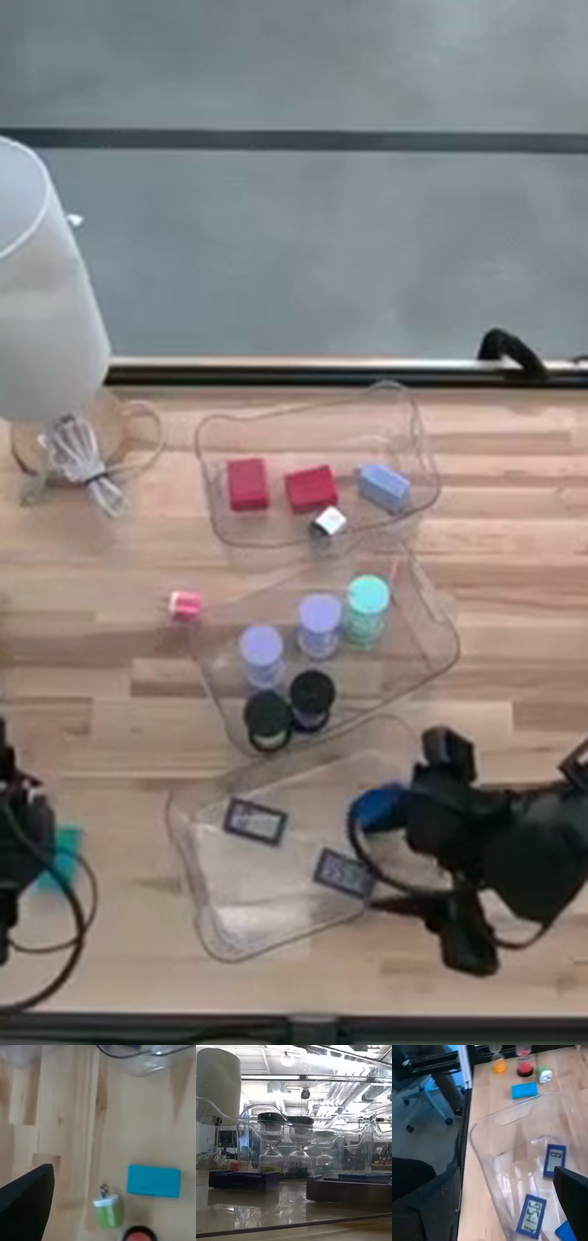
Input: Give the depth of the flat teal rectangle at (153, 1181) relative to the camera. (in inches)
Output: 11.9
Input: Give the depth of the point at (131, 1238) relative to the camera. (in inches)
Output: 12.0
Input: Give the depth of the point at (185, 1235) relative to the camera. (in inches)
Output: 12.1
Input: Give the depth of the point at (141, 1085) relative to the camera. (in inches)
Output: 12.7
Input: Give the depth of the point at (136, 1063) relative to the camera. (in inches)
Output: 12.7
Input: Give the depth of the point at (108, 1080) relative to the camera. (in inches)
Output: 13.1
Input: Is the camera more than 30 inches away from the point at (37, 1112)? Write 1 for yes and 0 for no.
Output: 0
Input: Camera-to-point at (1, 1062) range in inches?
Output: 14.7
